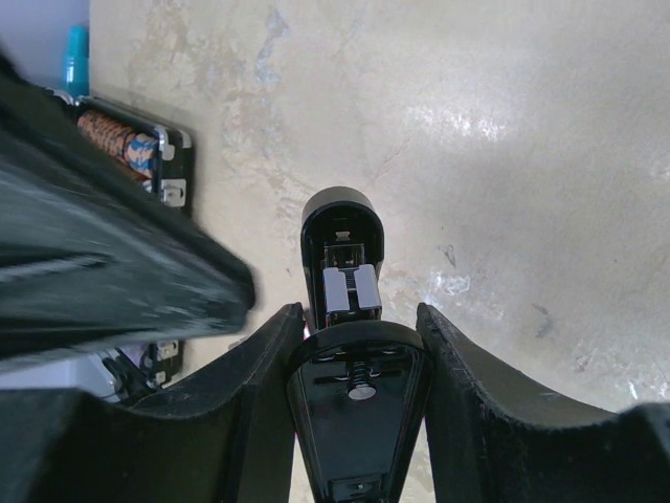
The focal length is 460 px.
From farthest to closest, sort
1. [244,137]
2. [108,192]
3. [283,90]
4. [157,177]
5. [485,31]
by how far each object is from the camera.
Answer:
[157,177], [244,137], [283,90], [485,31], [108,192]

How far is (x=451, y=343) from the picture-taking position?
0.334 ft

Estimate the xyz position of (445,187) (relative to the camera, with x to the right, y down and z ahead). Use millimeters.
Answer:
(71, -41, 286)

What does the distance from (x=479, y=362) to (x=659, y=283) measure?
17.9 cm

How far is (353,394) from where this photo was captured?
4.50 inches

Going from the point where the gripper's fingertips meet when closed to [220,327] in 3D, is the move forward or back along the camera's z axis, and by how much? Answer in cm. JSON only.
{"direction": "back", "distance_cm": 3.1}

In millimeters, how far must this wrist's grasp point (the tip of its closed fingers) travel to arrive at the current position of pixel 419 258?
169

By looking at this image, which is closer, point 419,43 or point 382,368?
point 382,368

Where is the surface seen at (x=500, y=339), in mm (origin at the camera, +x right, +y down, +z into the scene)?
(103, 54, 274)

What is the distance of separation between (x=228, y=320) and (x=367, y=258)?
0.180 ft

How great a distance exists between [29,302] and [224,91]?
1.145 ft

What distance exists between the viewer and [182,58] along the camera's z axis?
0.460 m

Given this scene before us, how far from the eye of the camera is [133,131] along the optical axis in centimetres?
48.5

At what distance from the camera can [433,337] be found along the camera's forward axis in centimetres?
10.9

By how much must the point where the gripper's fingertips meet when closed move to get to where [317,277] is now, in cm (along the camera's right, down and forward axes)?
(-1.4, -2.0, 0.1)

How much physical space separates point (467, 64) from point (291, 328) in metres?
0.215

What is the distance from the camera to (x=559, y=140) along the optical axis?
0.235 metres

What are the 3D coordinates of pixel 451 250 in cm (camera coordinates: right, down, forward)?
(7.6, 0.0, 29.0)

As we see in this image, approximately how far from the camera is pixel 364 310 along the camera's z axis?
0.123 metres

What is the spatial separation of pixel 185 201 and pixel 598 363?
402 millimetres

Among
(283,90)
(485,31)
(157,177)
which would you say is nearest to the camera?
(485,31)

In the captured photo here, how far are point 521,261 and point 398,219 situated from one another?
0.090 meters

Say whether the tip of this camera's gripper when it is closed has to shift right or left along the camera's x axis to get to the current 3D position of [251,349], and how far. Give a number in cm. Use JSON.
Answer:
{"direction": "left", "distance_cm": 2.6}

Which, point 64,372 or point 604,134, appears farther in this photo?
point 64,372

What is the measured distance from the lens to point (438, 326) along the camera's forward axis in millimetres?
115

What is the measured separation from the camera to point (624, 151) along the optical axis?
0.216 m

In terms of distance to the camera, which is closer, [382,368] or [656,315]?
[382,368]
